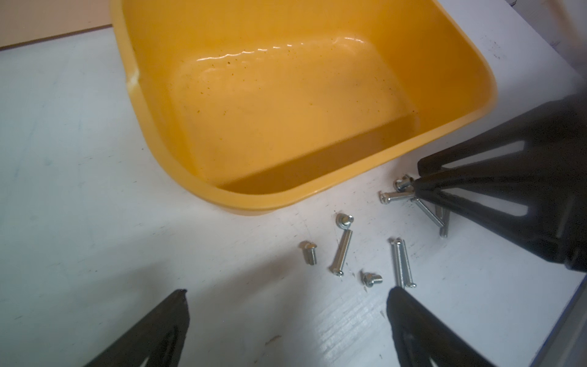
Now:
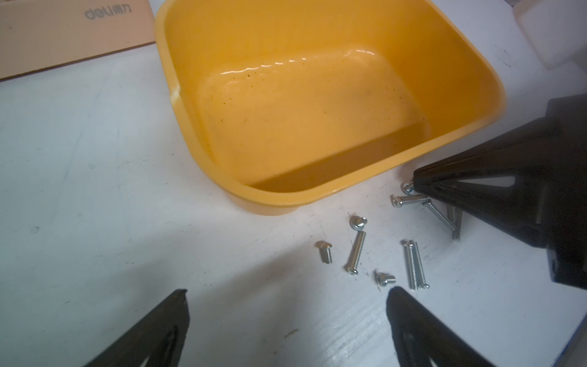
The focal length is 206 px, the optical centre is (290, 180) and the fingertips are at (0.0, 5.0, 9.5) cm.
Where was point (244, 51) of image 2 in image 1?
[222, 36]
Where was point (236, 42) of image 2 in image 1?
[213, 24]
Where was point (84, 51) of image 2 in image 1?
[38, 32]
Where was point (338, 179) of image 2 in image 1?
[324, 176]
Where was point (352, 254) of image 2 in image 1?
[338, 254]
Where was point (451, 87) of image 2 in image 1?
[442, 79]
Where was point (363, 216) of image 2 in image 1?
[349, 214]
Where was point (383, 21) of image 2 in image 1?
[373, 6]
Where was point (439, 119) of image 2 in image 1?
[429, 112]
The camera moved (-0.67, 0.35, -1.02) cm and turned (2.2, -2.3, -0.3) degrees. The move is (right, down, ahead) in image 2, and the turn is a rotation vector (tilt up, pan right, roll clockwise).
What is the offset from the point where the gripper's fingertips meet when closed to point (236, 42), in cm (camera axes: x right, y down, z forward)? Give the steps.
Same point in image 1: (213, 24)
Lens distortion: small
Without the rotation = (213, 24) rotated by (-2.2, 2.3, 0.3) degrees = (225, 38)
Disparity in x = 225 - 236 = -11 px
Pixels from centre = 225 - 290 = -65 px
Depth = (focal length * move right - pixels from centre * move ahead) / disparity = (206 * (-0.67) - (-65) * (-1.02)) / (-11) = (-138.02 - 66.3) / (-11) = -204.32 / (-11) = 18.6 cm
Right of the camera: about -4.9 cm
Down from the camera: about -11.8 cm
From the fingertips = (right, down, depth) - fingertips = (-4.9, -11.8, 18.6) - (0.0, 5.0, 9.5) = (-4.9, -16.8, 9.1) cm
Between the fingers? no
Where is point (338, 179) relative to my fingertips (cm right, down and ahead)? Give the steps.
Same point in image 1: (324, 176)
Lens distortion: small
Without the rotation = (324, 176) rotated by (-2.2, 2.3, 0.3) degrees = (333, 184)
Disparity in x = 333 - 338 = -5 px, too small to triangulate
Estimated depth: about 10.3 cm
Right of the camera = (x - centre x) * depth / focal length = (338 - 290) * 10.3 / 206 = 2.4 cm
Down from the camera = (y - centre y) * depth / focal length = (179 - 180) * 10.3 / 206 = -0.1 cm
From the fingertips = (right, down, depth) - fingertips = (2.4, -0.1, 10.3) - (0.0, 5.0, 9.5) = (2.4, -5.1, 0.8) cm
Between the fingers? no
